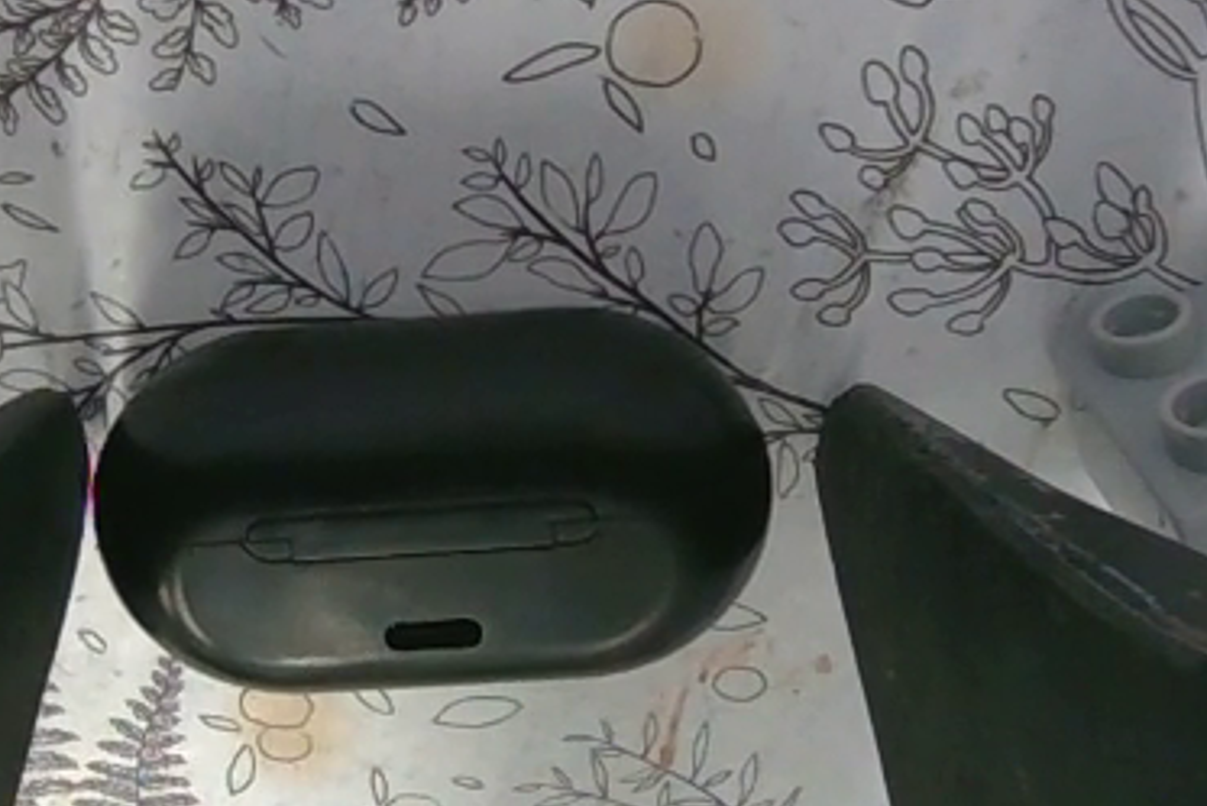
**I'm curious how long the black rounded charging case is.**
67 mm

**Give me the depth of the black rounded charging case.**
133 mm

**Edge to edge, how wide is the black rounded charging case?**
36 mm

